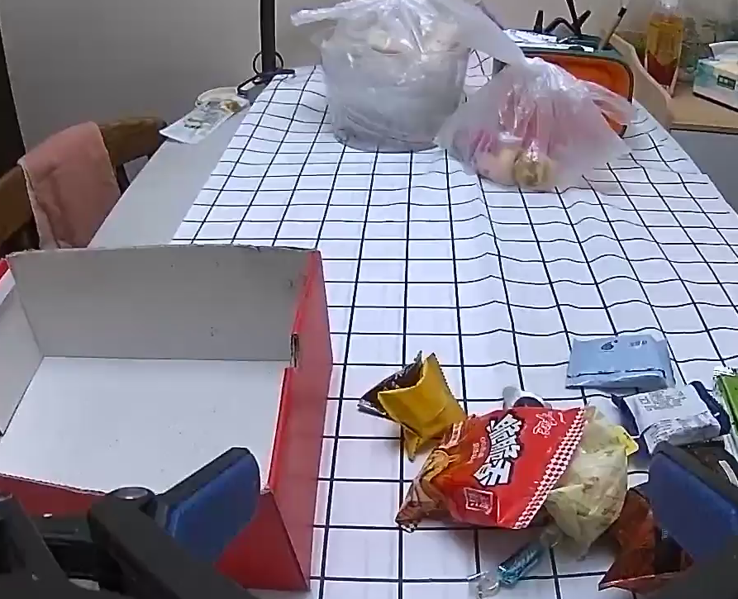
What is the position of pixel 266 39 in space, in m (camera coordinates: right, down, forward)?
(-0.185, -0.442, 0.987)

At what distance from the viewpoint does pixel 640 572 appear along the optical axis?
294 millimetres

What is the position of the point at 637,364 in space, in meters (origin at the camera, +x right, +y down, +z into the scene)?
(0.211, 0.052, 0.454)

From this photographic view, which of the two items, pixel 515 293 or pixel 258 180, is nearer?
pixel 515 293

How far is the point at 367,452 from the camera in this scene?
429 mm

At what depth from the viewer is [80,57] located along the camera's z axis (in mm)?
1125

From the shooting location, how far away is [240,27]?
1101 millimetres

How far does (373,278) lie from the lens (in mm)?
597

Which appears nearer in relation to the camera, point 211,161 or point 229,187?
point 229,187

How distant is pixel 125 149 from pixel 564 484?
2.862 feet

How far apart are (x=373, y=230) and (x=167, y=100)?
0.747 metres

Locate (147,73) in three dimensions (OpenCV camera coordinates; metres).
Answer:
(-0.462, -0.454, 1.149)

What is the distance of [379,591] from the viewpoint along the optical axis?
0.341 m

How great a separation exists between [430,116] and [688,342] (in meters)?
0.470

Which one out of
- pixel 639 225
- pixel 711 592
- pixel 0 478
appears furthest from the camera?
pixel 639 225

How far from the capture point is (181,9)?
107.7 cm

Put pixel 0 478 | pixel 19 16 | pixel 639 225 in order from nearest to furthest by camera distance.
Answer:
pixel 0 478 → pixel 639 225 → pixel 19 16

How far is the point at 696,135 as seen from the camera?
2.876ft

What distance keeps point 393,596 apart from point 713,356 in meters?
0.346

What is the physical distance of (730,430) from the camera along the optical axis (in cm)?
38.9

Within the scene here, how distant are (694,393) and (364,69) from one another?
1.922ft

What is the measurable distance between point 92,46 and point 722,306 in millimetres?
1211

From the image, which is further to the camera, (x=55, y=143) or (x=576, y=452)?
(x=55, y=143)
